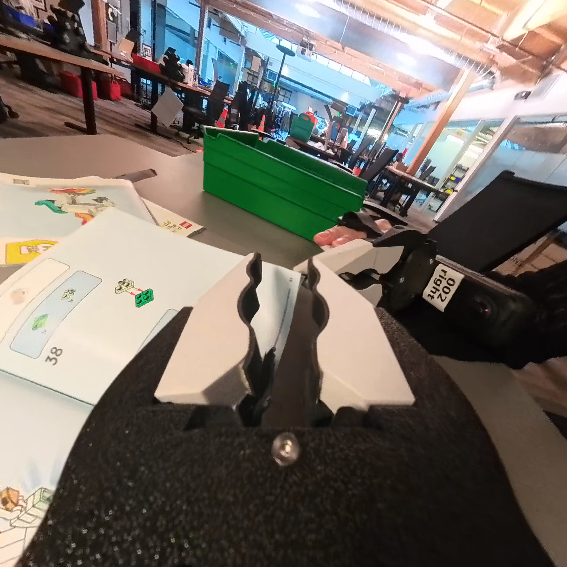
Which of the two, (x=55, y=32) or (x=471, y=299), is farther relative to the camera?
(x=55, y=32)

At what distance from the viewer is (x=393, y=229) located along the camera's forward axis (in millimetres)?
195

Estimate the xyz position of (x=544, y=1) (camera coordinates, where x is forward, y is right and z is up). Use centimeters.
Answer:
(330.5, 362.5, 391.2)

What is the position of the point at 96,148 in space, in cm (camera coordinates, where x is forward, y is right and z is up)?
(43.0, -33.9, 24.5)

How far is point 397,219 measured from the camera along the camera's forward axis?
3.629 ft

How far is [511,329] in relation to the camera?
0.177 metres

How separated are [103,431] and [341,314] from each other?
0.253 feet

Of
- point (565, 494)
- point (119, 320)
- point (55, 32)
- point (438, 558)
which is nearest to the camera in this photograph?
point (438, 558)

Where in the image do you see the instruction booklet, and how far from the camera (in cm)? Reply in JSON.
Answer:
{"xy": [122, 276], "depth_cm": 16.5}

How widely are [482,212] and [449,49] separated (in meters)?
5.479

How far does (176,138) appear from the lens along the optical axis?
3984 mm

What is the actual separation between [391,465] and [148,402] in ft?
0.192

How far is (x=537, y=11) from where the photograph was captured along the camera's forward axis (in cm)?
337.4

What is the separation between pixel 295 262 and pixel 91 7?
7.661m

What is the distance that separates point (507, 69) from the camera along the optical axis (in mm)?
4447

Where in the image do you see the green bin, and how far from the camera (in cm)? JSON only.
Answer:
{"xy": [276, 190], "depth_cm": 39.1}

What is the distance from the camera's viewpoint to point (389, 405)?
6.2 centimetres

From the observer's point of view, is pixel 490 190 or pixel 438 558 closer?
pixel 438 558

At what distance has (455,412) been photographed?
6.0 centimetres

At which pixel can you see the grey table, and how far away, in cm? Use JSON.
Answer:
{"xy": [184, 181], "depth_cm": 45.0}
